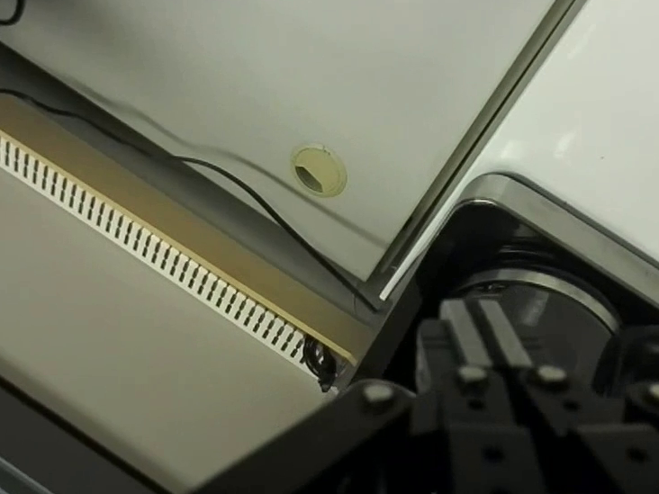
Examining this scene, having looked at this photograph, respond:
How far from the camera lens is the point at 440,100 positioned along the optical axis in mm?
704

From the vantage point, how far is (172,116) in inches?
34.61

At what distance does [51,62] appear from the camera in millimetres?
924

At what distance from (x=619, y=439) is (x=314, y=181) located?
748 mm

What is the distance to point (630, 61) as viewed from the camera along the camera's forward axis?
43.1cm

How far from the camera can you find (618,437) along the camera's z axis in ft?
0.327

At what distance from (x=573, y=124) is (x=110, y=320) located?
514 millimetres

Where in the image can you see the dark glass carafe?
(567, 321)

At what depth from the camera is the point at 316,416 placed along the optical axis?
114 millimetres

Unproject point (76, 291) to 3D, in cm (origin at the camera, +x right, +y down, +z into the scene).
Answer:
(-27.9, 4.9, 73.8)

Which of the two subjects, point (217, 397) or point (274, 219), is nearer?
point (217, 397)

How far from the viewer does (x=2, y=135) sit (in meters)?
0.793

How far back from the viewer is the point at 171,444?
654 millimetres

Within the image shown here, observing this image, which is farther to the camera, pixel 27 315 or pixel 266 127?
pixel 266 127

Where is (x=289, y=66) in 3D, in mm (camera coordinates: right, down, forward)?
(-45, -204, 757)

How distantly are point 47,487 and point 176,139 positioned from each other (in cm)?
47.6

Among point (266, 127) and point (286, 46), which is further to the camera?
point (266, 127)

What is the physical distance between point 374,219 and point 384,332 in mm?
378
